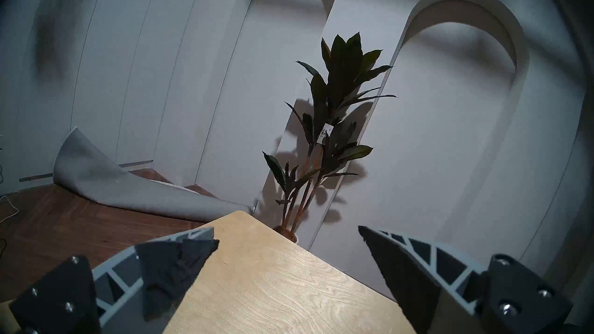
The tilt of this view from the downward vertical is 75 deg.
